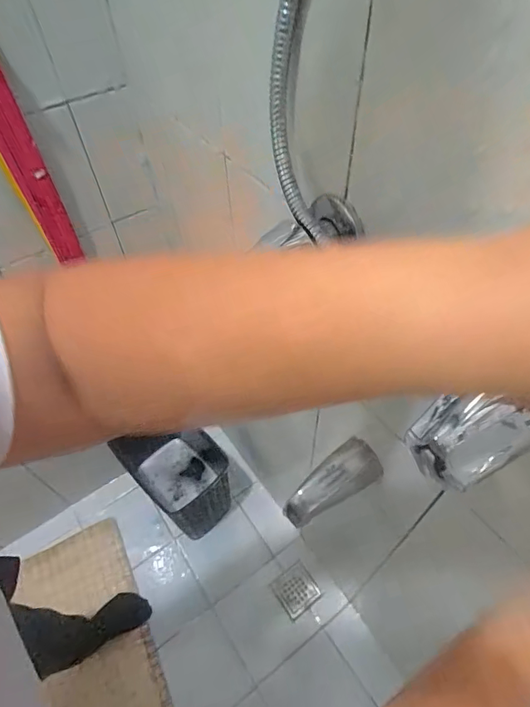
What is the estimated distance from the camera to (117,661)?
102.1 centimetres

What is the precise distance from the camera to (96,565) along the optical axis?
1.16 m

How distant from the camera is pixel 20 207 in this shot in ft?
2.02

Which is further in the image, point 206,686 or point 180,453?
point 180,453

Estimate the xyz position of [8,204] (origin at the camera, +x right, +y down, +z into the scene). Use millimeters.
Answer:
(-364, -212, 607)

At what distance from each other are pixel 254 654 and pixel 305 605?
169 millimetres

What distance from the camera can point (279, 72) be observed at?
12.99 inches

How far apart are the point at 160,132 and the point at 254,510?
3.334ft

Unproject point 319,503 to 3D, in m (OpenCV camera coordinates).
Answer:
(0.070, 0.194, 0.552)

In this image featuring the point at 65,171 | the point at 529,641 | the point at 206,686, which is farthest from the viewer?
the point at 206,686

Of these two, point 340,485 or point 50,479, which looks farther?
point 50,479

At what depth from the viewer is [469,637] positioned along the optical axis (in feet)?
0.98

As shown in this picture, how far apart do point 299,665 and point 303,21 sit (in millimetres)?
1234

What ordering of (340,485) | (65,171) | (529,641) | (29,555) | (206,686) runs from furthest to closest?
(29,555)
(206,686)
(65,171)
(340,485)
(529,641)

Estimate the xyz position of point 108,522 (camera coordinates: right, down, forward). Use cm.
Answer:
(-45.1, 48.8, 123.3)

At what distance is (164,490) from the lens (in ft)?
3.94

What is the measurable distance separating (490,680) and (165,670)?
1.00m

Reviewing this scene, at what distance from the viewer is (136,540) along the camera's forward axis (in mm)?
1205

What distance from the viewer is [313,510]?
550 mm

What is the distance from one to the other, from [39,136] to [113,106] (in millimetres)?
122

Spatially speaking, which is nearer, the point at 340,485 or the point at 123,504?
the point at 340,485

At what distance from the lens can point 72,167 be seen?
2.402 ft

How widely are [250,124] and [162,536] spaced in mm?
1059
